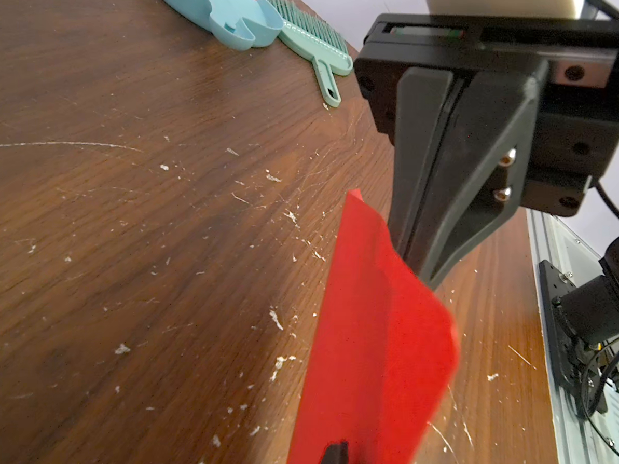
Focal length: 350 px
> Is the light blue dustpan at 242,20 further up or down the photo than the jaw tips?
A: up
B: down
A
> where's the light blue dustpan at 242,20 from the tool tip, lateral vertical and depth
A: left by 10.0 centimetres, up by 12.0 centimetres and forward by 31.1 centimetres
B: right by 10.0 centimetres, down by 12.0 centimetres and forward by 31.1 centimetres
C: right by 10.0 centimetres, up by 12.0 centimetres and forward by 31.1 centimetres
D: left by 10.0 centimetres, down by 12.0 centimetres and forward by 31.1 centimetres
A
